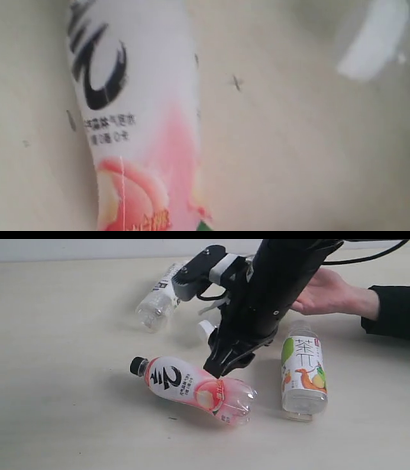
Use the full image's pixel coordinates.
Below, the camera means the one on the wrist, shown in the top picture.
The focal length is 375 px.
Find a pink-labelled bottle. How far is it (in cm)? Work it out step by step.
Pixel: (142, 192)
Edge pixels: (96, 171), (198, 158)
Size in the image = √((198 - 96)² + (171 - 158)²) = 103 px
Real size ≈ 5.2 cm
Depth = focal length · real size / size in the image = 375 · 5.2 / 103 = 18.9 cm
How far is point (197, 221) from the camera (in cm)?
18.5
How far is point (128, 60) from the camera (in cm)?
17.3
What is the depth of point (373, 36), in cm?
18.4
